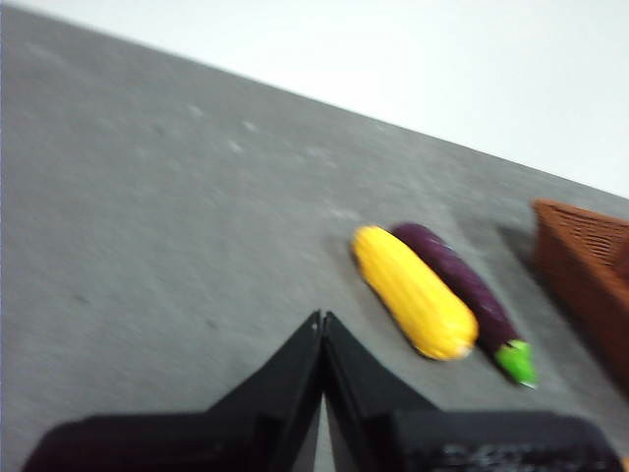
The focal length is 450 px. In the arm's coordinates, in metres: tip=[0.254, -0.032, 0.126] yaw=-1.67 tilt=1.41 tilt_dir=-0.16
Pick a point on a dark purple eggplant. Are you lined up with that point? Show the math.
Dark purple eggplant: pixel (463, 288)
Going straight down, the gripper lands: below the image
Error right in the image: about 0.148 m
Error up in the image: about 0.184 m
Image right, in the arm's axes = (cos(yaw), sin(yaw)) = (cos(-1.67), sin(-1.67)) = (-0.099, -0.995)
Image up, in the arm's axes = (-sin(yaw), cos(yaw)) = (0.995, -0.099)
Move = error right * image right + error up * image up = 0.148 * (-0.099, -0.995) + 0.184 * (0.995, -0.099) = (0.168, -0.165) m
Goal = tip + move = (0.254, -0.032) + (0.168, -0.165) = (0.422, -0.197) m
Length of the move = sqrt(0.168^2 + (-0.165)^2) = 0.235 m
Lined up (within 0.02 m)? 0.235 >= 0.02, so no
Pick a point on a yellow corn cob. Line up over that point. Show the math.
Yellow corn cob: pixel (413, 292)
Going straight down, the gripper lands: below the image
Error right in the image: about 0.099 m
Error up in the image: about 0.158 m
Image right, in the arm's axes = (cos(yaw), sin(yaw)) = (cos(-1.67), sin(-1.67)) = (-0.099, -0.995)
Image up, in the arm's axes = (-sin(yaw), cos(yaw)) = (0.995, -0.099)
Move = error right * image right + error up * image up = 0.099 * (-0.099, -0.995) + 0.158 * (0.995, -0.099) = (0.147, -0.114) m
Goal = tip + move = (0.254, -0.032) + (0.147, -0.114) = (0.401, -0.146) m
Length of the move = sqrt(0.147^2 + (-0.114)^2) = 0.186 m
Lined up before the move (within 0.02 m)? 0.186 >= 0.02, so no
